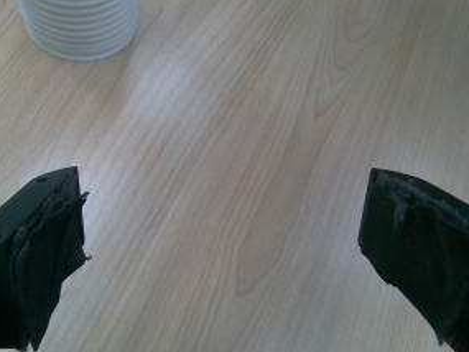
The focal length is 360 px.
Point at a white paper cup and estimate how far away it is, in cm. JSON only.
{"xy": [79, 17], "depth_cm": 18.8}
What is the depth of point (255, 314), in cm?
18.1
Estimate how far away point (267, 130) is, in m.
0.22
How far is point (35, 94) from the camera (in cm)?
20.7
